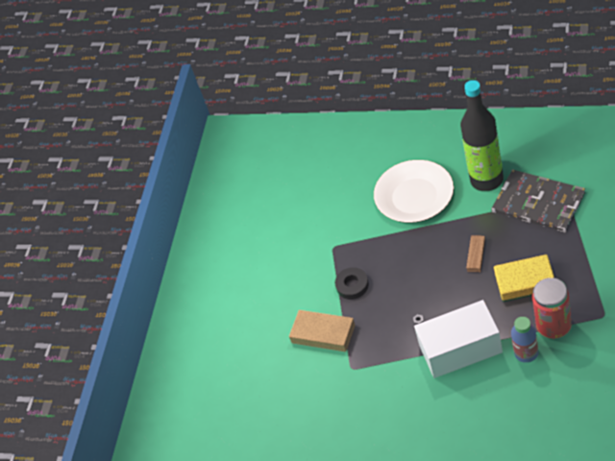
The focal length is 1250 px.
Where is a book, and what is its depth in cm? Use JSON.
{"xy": [538, 200], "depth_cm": 273.5}
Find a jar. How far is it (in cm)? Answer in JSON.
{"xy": [552, 307], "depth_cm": 244.1}
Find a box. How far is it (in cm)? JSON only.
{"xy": [458, 339], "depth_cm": 248.4}
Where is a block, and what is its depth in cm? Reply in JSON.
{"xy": [476, 254], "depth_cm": 267.8}
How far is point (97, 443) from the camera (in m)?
2.508
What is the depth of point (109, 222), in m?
3.899
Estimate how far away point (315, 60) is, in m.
4.147
